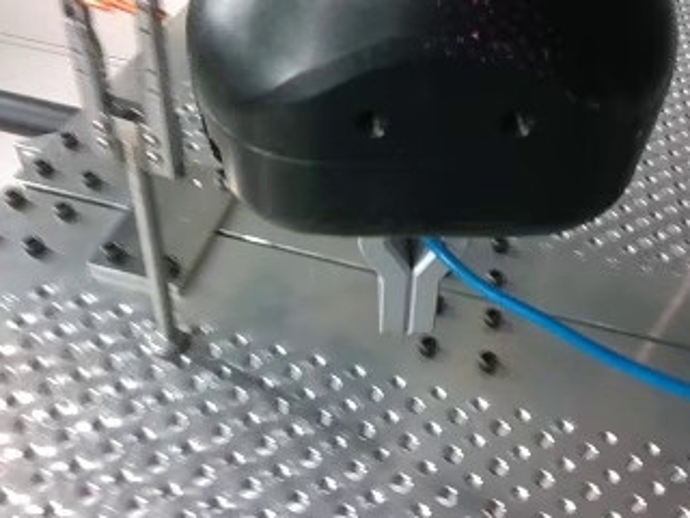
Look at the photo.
how far between pixel (x=218, y=290) and the perforated table at (x=218, y=454)
Measure in cm. Roughly is fine. Tell me briefly.
Straight line: 9 cm.
Any idea how far pixel (x=516, y=361) is from pixel (x=22, y=443) in cm? Roughly is fine. Answer in a sentence.
I get 23 cm.
Give me the depth of pixel (x=266, y=309). Measure in cm. Roughly is fine. Answer in a sentence.
The camera is 34 cm from pixel (x=266, y=309).
Compared with pixel (x=104, y=456), is pixel (x=606, y=264) farther from the camera? (yes/no)
Yes
Depth reading at the perforated table at (x=218, y=454) in cm? Roughly is fine. Answer in a sentence.
Its depth is about 28 cm.
From this vantage point, how far off is pixel (x=63, y=270) in cm? Roughly is fine. Tell me briefly.
34 cm or so.
